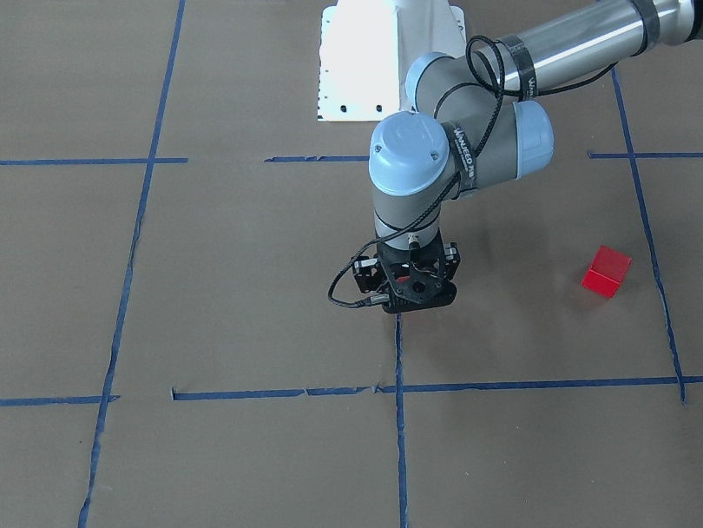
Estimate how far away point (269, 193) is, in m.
0.959
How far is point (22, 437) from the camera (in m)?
0.784
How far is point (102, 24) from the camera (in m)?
1.085
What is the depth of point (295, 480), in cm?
77.9
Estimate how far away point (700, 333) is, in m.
0.888
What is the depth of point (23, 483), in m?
0.764
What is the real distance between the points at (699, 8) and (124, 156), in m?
0.869
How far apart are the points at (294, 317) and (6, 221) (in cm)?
47.8
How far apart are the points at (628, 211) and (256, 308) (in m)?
0.604
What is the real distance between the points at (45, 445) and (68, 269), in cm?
26.2
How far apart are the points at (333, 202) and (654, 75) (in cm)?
64.0
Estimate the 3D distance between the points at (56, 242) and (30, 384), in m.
0.225
